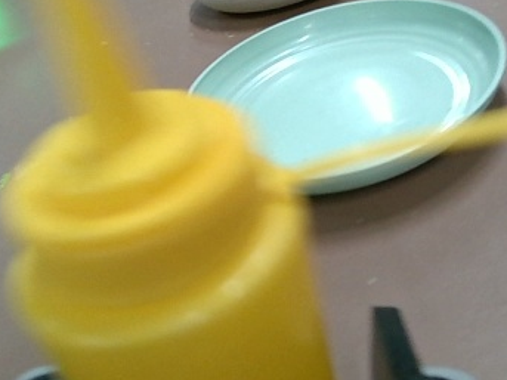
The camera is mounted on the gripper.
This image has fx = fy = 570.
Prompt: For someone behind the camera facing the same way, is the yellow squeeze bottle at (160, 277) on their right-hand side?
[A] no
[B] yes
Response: A

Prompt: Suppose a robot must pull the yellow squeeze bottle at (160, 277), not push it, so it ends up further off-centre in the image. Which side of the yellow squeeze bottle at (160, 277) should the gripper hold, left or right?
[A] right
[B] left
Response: B

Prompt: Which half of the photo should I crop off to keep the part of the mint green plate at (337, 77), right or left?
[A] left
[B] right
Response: A

